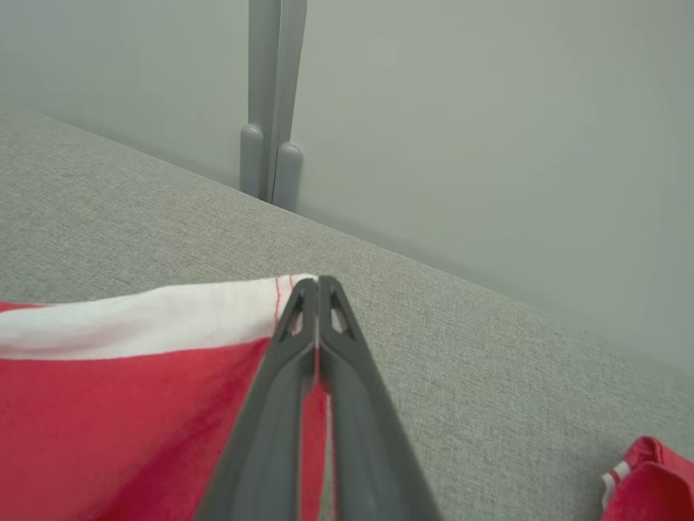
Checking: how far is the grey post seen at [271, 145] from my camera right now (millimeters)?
562 mm.

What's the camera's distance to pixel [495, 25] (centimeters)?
37.2 cm.

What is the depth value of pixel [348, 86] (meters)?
0.455 m.

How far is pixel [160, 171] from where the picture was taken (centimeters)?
27.4 cm.

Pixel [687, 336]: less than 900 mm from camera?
Yes.

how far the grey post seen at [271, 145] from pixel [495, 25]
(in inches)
13.2 in.

